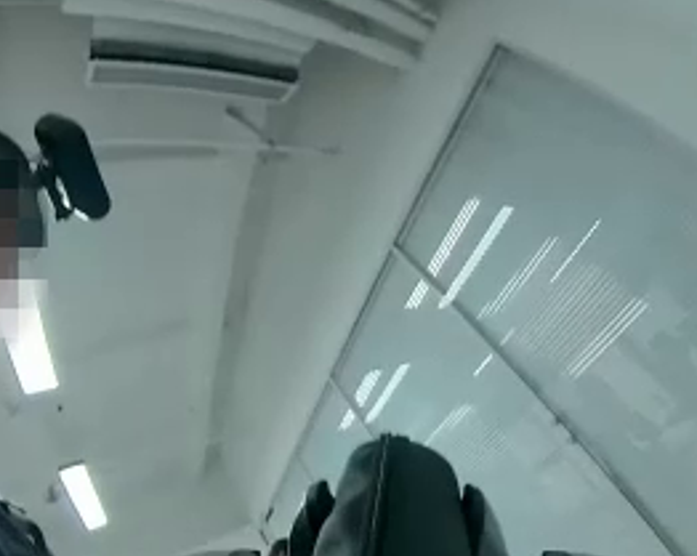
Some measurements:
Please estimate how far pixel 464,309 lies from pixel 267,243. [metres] Around 1.82 m.
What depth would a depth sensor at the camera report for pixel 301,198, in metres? Around 2.77 m.
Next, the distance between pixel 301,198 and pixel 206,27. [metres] Around 1.40 m.
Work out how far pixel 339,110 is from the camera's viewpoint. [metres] Around 2.40 m.
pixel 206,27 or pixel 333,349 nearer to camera Pixel 206,27.
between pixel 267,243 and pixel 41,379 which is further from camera Pixel 267,243.
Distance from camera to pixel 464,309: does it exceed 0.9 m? Yes.
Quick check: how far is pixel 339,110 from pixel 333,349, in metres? Around 1.50 m.
